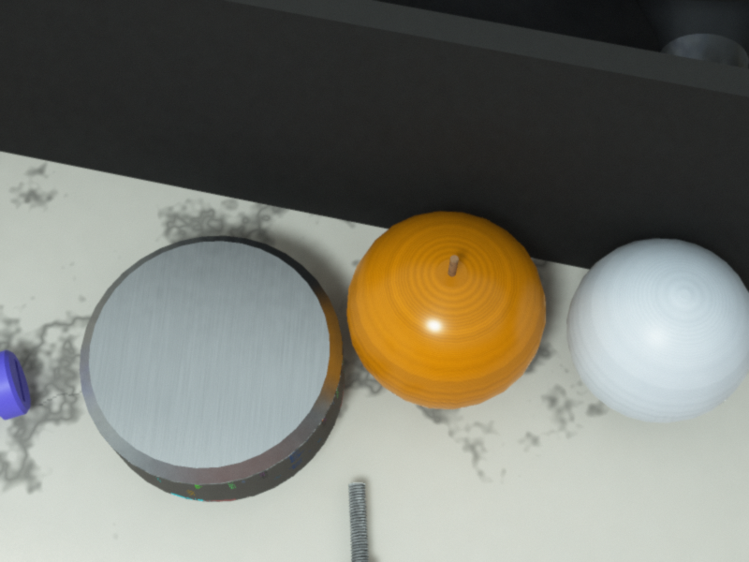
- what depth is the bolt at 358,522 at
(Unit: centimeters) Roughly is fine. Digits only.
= 35
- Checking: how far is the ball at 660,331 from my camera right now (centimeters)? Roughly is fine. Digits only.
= 32
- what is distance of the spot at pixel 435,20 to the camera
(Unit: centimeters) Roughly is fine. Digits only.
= 29
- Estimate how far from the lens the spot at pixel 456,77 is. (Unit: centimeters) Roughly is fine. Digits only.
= 30
